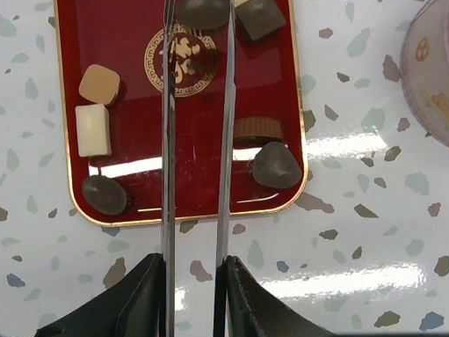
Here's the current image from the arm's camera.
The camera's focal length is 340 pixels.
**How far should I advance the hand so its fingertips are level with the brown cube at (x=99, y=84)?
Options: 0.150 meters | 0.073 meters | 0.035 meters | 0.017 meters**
0.150 meters

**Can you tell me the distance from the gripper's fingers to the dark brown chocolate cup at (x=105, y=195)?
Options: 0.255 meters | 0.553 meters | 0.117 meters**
0.117 meters

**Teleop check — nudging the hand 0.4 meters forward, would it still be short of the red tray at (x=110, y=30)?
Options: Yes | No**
No

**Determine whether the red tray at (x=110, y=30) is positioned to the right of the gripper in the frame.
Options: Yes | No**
No

